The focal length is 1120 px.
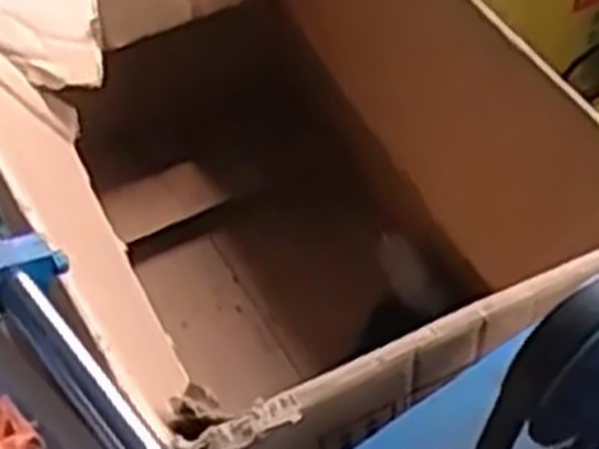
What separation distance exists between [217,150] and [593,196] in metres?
0.451

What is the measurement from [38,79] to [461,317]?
1.364 ft

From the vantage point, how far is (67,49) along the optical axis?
33.14 inches

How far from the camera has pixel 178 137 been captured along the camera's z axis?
1.013m

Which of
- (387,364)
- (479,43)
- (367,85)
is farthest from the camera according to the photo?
(367,85)

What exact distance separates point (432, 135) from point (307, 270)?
22.9 cm

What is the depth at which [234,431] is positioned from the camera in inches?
20.60

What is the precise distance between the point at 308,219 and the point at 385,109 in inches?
7.20

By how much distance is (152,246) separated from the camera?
0.980 metres

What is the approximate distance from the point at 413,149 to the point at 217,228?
0.262 meters

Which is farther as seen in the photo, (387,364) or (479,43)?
(479,43)

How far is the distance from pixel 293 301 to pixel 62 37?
0.287 m

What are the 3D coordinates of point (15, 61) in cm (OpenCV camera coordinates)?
(-20.6, -11.8, 82.1)

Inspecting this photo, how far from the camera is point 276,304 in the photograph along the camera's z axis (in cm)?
95.5

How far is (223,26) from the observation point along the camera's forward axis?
95.8 centimetres

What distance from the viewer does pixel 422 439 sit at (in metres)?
0.488

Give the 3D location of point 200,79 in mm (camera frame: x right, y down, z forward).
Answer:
(-86, -126, 986)

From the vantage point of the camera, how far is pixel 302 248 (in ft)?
3.171

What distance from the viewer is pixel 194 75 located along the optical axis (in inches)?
38.70

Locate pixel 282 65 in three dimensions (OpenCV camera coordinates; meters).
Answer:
(-0.015, -0.137, 0.981)

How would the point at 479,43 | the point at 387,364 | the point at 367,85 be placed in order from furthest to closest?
the point at 367,85 > the point at 479,43 > the point at 387,364
